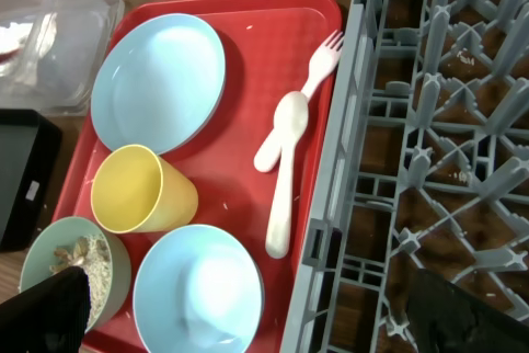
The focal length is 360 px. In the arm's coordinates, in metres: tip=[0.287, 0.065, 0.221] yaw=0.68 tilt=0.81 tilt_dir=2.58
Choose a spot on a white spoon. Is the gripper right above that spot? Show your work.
White spoon: pixel (284, 191)
Going straight down, the gripper lands at: (335, 278)
Offset right in the picture: about -0.041 m
Offset up in the picture: about 0.076 m
Picture right, in the arm's axes = (cos(yaw), sin(yaw)) = (cos(0.68), sin(0.68)) = (0.778, 0.629)
Picture up, in the arm's axes = (-sin(yaw), cos(yaw)) = (-0.629, 0.778)
Move = offset right * picture right + offset up * picture up = -0.041 * (0.778, 0.629) + 0.076 * (-0.629, 0.778) = (-0.080, 0.033) m
New position = tip + move = (0.287, 0.065) + (-0.080, 0.033) = (0.207, 0.098) m
Distance to move = sqrt((-0.080)^2 + 0.033^2) = 0.087 m
Lined up (within 0.02 m)? 0.087 >= 0.02, so no
